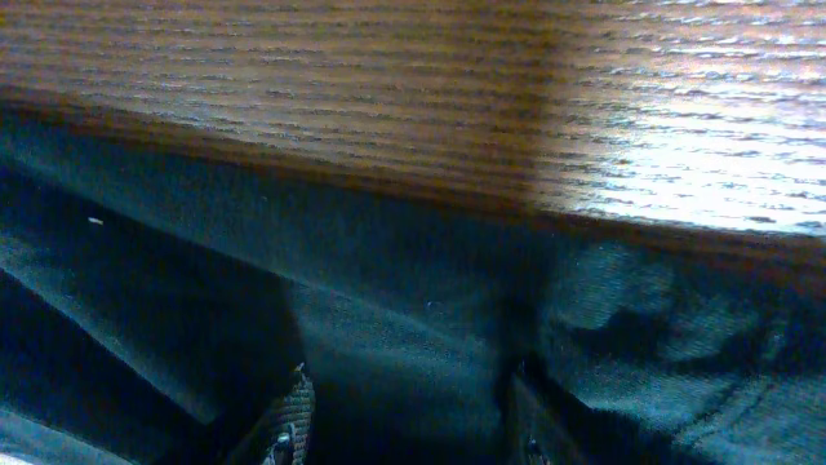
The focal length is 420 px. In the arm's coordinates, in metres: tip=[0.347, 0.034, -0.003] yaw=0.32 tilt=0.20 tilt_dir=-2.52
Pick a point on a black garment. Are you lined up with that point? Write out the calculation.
Black garment: pixel (239, 265)
Where the gripper would land: (411, 374)
Error right in the picture ≈ -0.039 m
Error up in the picture ≈ 0.025 m
Picture right, in the arm's axes = (cos(yaw), sin(yaw)) = (cos(0.32), sin(0.32)) = (0.949, 0.315)
Picture up, in the arm's axes = (-sin(yaw), cos(yaw)) = (-0.315, 0.949)
Move = error right × picture right + error up × picture up = -0.039 × (0.949, 0.315) + 0.025 × (-0.315, 0.949) = (-0.045, 0.011) m
Goal = tip + move = (0.347, 0.034) + (-0.045, 0.011) = (0.302, 0.045) m
Length of the move = √((-0.045)² + 0.011²) = 0.046 m
Lined up (within 0.02 m)? 0.046 ≥ 0.02, so no
